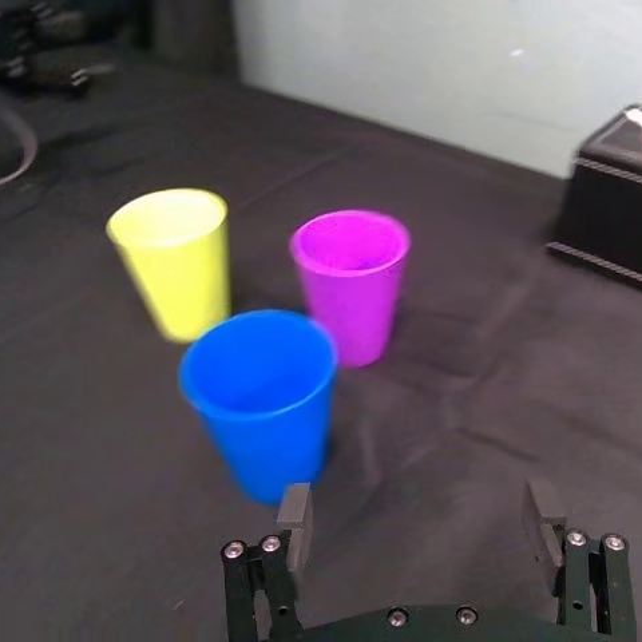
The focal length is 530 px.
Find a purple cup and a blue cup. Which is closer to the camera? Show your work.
Purple cup: pixel (348, 253), depth ≈ 33.6 cm
Blue cup: pixel (256, 377), depth ≈ 26.7 cm
Comparison: 26.7 < 33.6
Closer to the camera: blue cup
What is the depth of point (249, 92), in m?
0.713
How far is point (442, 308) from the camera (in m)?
0.387
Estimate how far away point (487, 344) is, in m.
0.360
